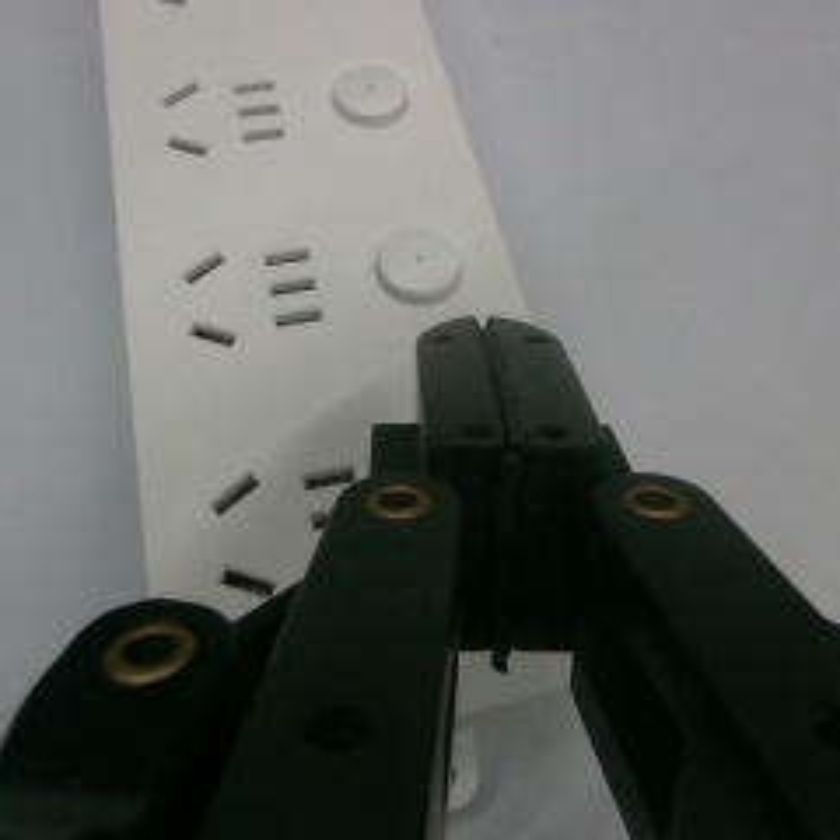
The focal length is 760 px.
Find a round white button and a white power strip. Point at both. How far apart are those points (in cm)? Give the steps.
Round white button: at (418, 253), depth ≈ 13.3 cm
White power strip: at (309, 225), depth ≈ 13.6 cm
Difference in the image plane ≈ 2.0 cm
Depth difference = 13.6 − 13.3 = 0.3 cm
Total distance = √(difference in the image plane² + depth difference²) = √(2.0² + 0.3²) = 2.0 cm
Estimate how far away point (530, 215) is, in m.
0.18
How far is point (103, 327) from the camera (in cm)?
15.9
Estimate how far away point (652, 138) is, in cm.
19.7
